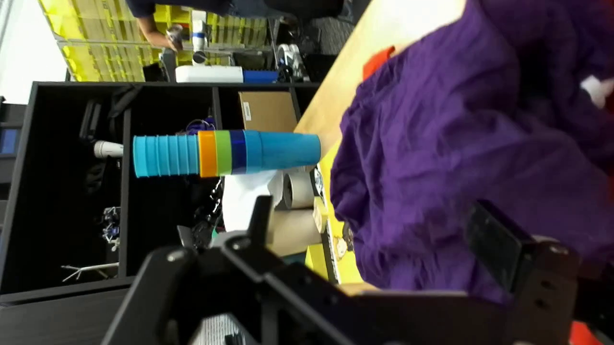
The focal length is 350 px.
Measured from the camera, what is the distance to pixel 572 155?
18.3 cm

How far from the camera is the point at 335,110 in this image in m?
0.649

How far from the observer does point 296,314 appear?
0.281ft

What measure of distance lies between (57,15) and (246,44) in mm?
2493

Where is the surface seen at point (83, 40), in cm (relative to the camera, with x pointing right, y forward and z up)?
(-250.8, 393.9, 148.3)

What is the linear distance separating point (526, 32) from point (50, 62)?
16.085 ft

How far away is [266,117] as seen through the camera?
176.1cm

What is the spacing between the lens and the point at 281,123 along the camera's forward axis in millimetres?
1776

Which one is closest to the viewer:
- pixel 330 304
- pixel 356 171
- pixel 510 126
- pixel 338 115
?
pixel 330 304

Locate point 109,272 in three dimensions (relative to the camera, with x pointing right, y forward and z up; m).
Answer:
(-0.708, 1.256, -0.354)

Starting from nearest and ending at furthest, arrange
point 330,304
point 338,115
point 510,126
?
point 330,304 → point 510,126 → point 338,115

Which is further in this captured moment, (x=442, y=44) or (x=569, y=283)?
(x=442, y=44)

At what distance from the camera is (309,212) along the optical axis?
0.740 meters

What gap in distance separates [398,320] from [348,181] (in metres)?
0.293

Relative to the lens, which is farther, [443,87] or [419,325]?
[443,87]

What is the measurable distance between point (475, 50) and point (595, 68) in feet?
0.267

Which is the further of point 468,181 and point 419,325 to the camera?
point 468,181

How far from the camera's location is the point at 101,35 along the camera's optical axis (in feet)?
13.152

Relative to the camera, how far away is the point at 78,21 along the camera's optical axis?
3833 millimetres

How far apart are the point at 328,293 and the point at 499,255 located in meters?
0.083

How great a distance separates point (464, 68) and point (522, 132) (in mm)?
47

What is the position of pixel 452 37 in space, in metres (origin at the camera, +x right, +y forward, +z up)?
(0.087, 0.210, 0.081)

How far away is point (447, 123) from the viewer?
200mm
